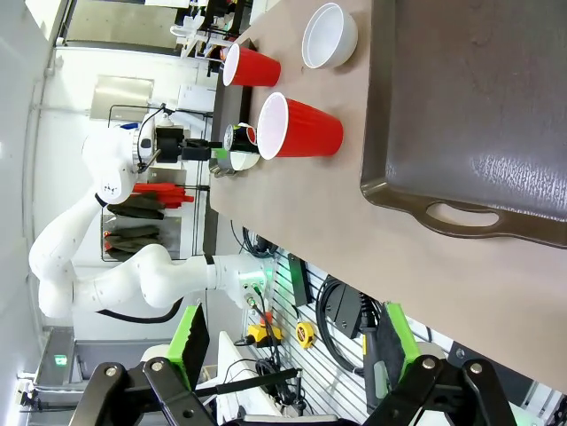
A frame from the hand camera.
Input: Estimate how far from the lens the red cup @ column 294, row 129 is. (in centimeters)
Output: 41.5 centimeters from the camera.
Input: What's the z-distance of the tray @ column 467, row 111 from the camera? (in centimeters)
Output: Looks like 28.0 centimeters.
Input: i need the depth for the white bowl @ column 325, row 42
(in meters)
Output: 0.485 meters.
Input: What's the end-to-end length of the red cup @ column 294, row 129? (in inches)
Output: Best guess, 5.0 inches.
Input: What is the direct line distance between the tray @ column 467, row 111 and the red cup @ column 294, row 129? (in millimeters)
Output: Close to 220 millimeters.
